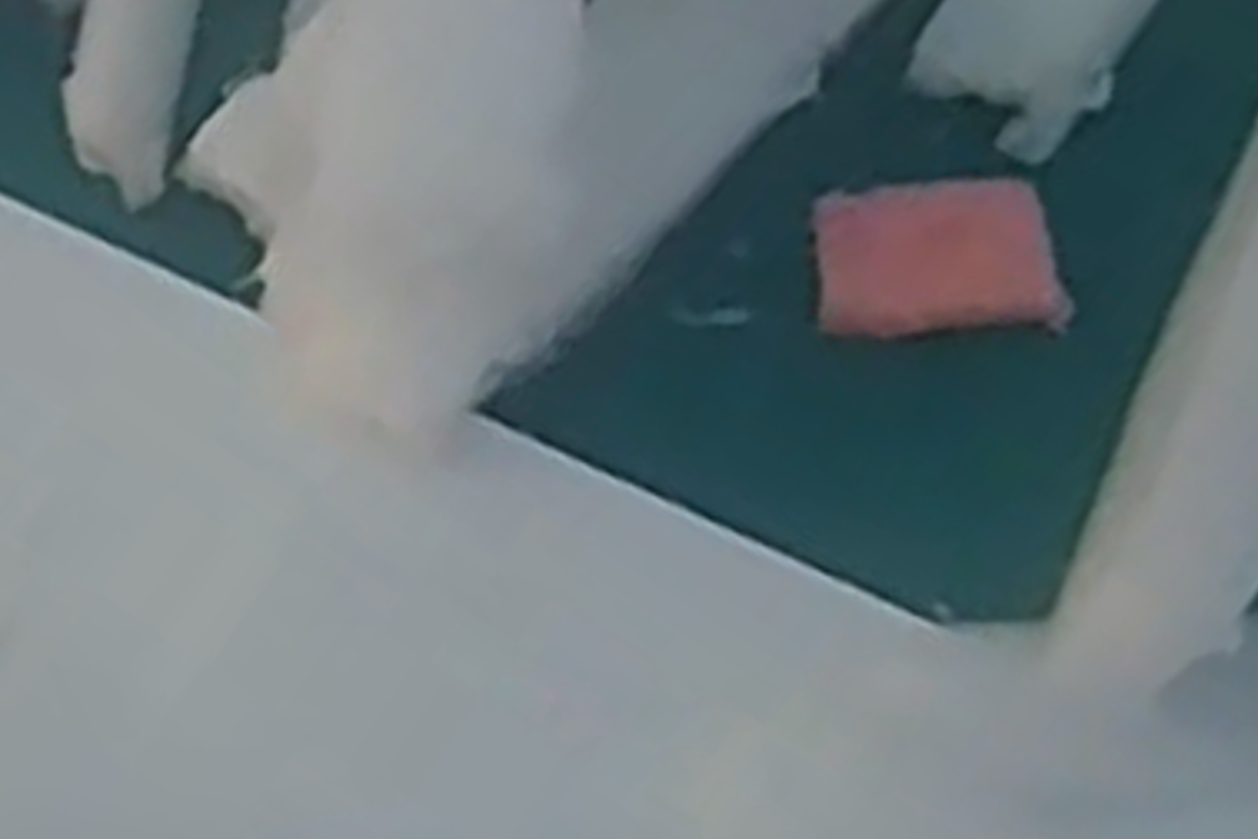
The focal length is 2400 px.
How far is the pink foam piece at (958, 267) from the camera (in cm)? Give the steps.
Endpoints: (814, 266), (1053, 249)
Actual span ≈ 4.3 cm
Span in the image = √((1053 - 814)² + (266 - 249)²) = 240 px
Depth = focal length · actual span / span in the image = 2400 · 4.3 / 240 = 43.0 cm
